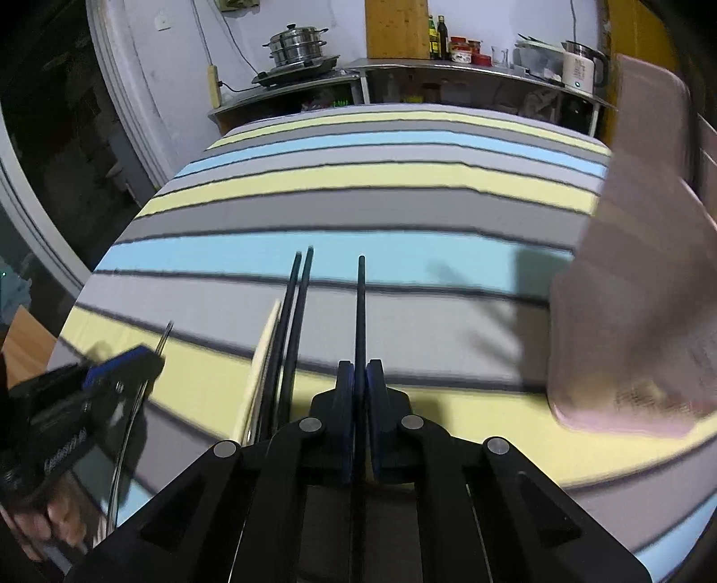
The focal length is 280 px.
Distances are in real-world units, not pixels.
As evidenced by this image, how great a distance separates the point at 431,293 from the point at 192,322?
151 millimetres

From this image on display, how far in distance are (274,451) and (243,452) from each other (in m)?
0.01

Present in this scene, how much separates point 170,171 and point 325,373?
1270 mm

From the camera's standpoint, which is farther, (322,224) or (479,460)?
(322,224)

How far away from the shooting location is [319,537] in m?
0.08

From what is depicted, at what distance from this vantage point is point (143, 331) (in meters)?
0.17

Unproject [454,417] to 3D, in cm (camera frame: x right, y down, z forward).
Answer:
(4.2, 5.0, 10.6)

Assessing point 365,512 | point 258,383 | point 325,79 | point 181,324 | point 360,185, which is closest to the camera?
point 365,512

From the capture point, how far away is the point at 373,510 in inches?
3.46

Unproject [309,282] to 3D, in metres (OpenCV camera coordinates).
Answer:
(-0.027, -0.011, 0.163)

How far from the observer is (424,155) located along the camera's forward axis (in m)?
0.24

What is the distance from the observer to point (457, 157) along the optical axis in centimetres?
23.6

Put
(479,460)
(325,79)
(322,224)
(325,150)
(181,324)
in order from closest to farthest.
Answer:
(479,460), (181,324), (322,224), (325,150), (325,79)

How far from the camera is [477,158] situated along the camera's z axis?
0.758 feet

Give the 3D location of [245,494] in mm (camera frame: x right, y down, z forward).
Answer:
(-32, 56, 60)

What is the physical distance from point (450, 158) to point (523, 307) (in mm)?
178

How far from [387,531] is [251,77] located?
1.80 meters

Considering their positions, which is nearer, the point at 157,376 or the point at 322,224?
the point at 157,376

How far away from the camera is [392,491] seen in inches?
3.61

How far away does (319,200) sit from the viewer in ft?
0.71

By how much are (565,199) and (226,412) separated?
0.989 ft

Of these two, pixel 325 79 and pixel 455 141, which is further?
pixel 325 79

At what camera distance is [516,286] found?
0.457 ft
